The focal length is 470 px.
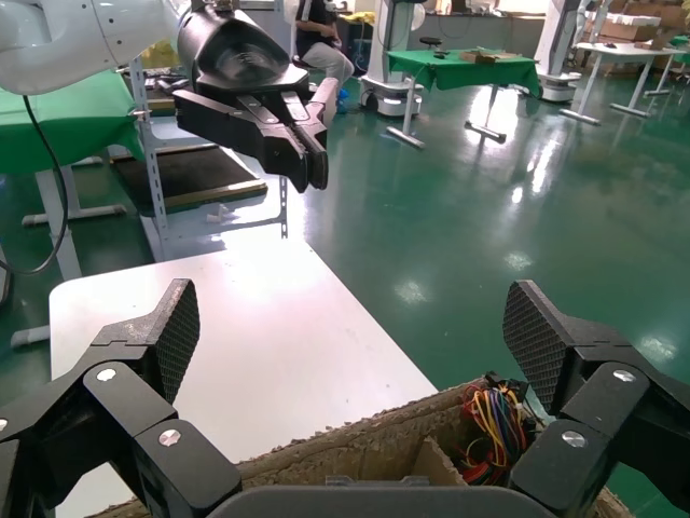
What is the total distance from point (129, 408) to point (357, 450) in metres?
0.341

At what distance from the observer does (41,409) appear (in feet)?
0.282

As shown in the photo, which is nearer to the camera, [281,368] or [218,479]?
[218,479]

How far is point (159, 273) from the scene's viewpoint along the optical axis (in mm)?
948

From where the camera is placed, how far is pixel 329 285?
94.4 cm

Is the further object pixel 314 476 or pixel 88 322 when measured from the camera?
pixel 88 322

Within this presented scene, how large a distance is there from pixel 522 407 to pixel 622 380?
13.37 inches

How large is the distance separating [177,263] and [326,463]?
0.710 metres

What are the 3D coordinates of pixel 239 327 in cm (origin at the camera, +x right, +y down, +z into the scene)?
(-18.8, 12.2, 82.9)

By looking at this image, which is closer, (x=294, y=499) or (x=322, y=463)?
(x=294, y=499)

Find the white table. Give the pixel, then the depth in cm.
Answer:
(237, 325), 83.6 cm

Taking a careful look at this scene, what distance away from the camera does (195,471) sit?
72mm

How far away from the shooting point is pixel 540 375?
4.99 inches

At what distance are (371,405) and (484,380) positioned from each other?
29.2 centimetres

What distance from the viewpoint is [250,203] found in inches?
69.44

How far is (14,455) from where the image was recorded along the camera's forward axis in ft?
0.243

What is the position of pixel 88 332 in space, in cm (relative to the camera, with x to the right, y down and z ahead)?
(-44.7, 12.9, 79.4)

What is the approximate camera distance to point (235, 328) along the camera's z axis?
82.8cm
